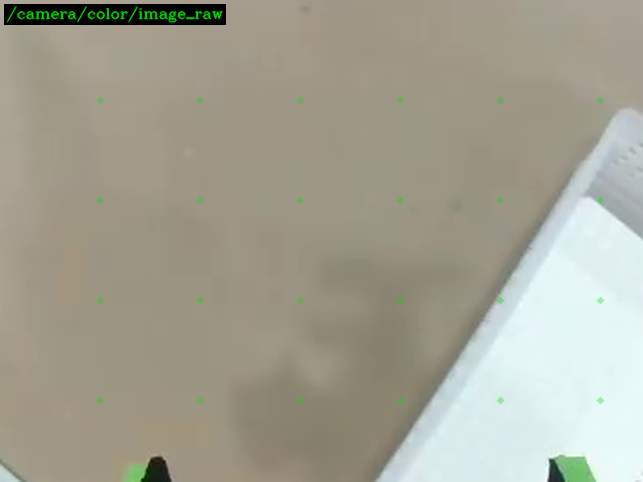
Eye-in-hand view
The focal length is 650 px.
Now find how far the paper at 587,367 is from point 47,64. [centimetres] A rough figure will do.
39 centimetres
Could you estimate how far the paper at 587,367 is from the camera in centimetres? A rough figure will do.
36 centimetres
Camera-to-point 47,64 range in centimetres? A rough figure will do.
40 centimetres
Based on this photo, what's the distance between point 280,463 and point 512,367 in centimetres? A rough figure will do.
15 centimetres
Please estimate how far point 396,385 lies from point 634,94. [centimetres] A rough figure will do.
23 centimetres
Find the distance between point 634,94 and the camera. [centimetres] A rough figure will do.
38 centimetres
